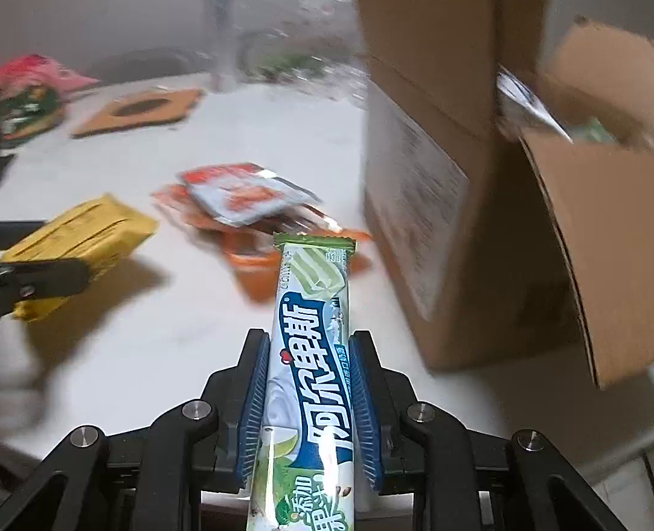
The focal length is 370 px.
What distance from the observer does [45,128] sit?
467mm

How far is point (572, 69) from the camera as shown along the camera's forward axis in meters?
0.19

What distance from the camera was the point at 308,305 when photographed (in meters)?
0.13

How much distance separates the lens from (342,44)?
1.805 feet

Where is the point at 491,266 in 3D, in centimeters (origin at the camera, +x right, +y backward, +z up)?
(5.9, -12.4, -0.1)

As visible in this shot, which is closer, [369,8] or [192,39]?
[369,8]

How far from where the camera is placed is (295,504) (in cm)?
7.9

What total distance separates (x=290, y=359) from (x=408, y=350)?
83 millimetres

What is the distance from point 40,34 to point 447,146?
5.133 feet

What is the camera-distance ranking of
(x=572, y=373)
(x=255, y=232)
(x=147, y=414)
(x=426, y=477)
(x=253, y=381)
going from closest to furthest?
(x=426, y=477)
(x=253, y=381)
(x=147, y=414)
(x=572, y=373)
(x=255, y=232)

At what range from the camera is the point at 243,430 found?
0.251 ft

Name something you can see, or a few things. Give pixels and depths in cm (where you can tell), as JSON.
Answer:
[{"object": "long green-and-blue candy stick pack", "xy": [311, 380], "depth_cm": 10.6}, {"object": "yellow packet", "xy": [80, 235], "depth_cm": 16.6}, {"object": "open cardboard box", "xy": [545, 211]}]

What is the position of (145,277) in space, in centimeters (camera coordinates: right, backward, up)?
(-11.1, -20.9, -0.8)

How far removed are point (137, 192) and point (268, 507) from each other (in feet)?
0.96

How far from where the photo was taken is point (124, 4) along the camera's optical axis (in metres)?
0.89

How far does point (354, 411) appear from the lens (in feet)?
0.33

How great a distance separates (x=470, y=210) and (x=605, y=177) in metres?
0.05

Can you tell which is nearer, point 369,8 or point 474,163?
point 474,163
